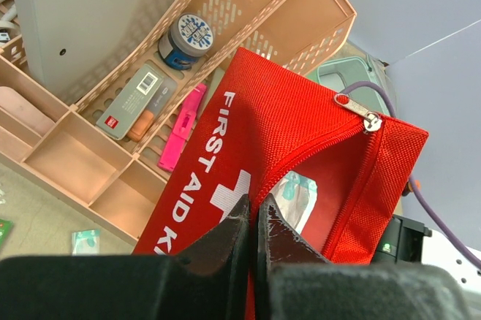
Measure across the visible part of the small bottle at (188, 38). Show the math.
Physical size ≈ 9.0 cm
Opposite edges: (165, 62), (205, 22)
Apparent size = √((205 − 165)² + (62 − 22)²) = 57 px
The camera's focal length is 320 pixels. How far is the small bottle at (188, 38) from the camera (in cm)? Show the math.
Depth = focal length × physical size ÷ apparent size = 320 × 9.0 ÷ 57 = 50.5 cm
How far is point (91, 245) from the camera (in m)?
0.379
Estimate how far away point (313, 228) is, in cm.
19.4
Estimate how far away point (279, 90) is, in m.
0.169
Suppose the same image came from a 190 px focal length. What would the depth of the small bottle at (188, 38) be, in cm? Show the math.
Depth = focal length × physical size ÷ apparent size = 190 × 9.0 ÷ 57 = 30.0 cm
